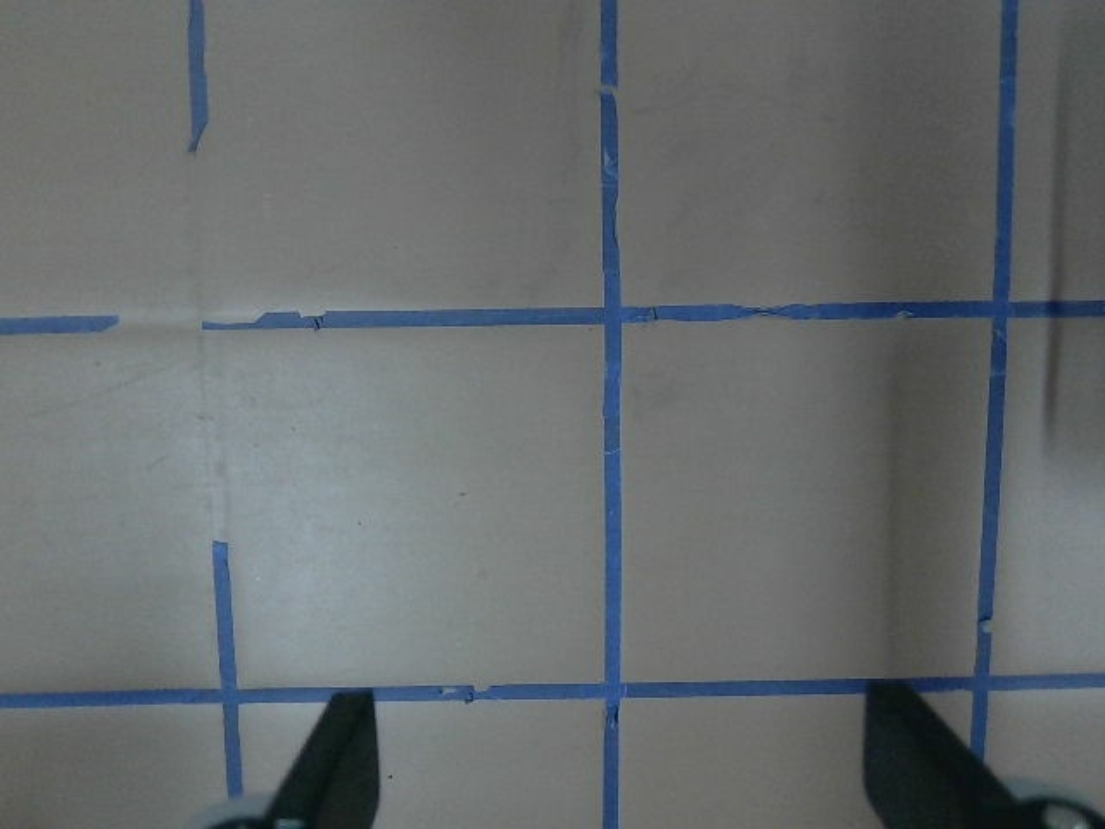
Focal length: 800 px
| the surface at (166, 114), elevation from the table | 0 cm |
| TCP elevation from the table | 34 cm |
